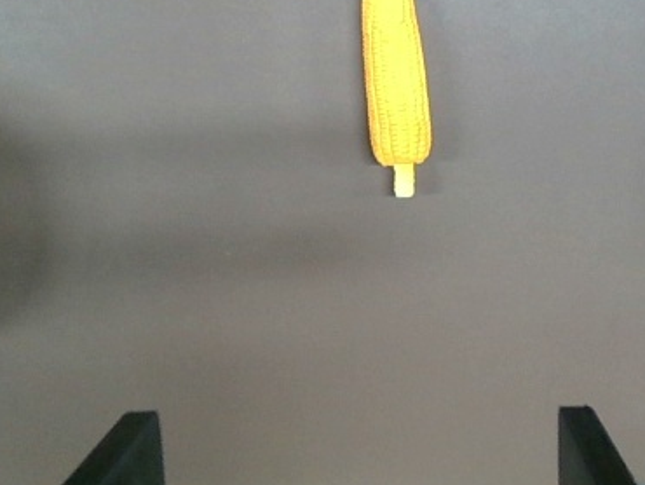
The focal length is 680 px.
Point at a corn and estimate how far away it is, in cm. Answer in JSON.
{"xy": [394, 75], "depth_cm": 52.8}
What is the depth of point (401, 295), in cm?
61.3
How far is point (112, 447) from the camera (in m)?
0.129
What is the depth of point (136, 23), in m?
0.565
